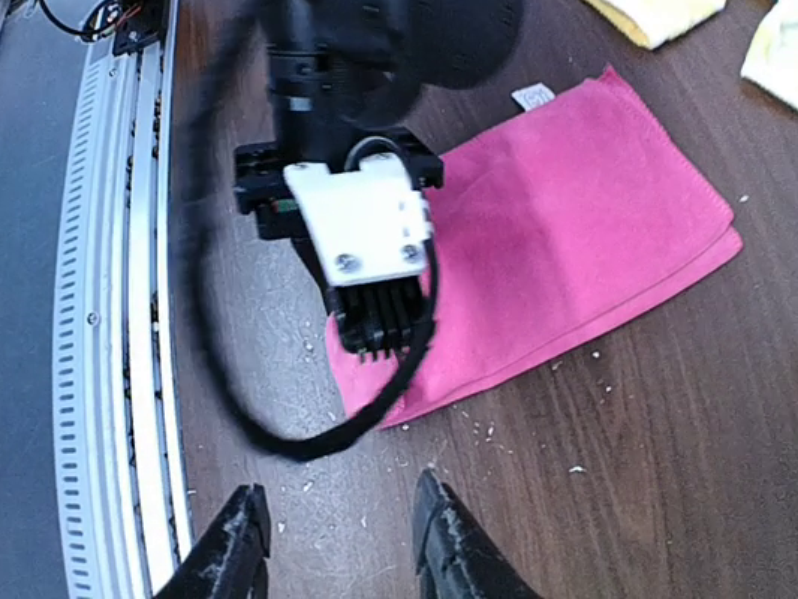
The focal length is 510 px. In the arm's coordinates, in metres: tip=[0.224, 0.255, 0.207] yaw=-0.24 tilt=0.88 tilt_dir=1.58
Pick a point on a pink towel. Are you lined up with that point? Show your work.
Pink towel: at (574, 217)
Spot straight below the gripper: (439, 471)
Offset right in the image ≈ 0.095 m
Offset up in the image ≈ 0.139 m
Image right, in the arm's axes = (cos(yaw), sin(yaw)) = (cos(-0.24), sin(-0.24)) = (0.971, -0.238)
Image up, in the arm's axes = (-sin(yaw), cos(yaw)) = (0.238, 0.971)
Move = offset right × image right + offset up × image up = 0.095 × (0.971, -0.238) + 0.139 × (0.238, 0.971) = (0.125, 0.112) m
Goal = tip + move = (0.224, 0.255) + (0.125, 0.112) = (0.349, 0.367) m
Length of the move = √(0.125² + 0.112²) = 0.168 m
Lined up (within 0.02 m)? 0.168 ≥ 0.02, so no
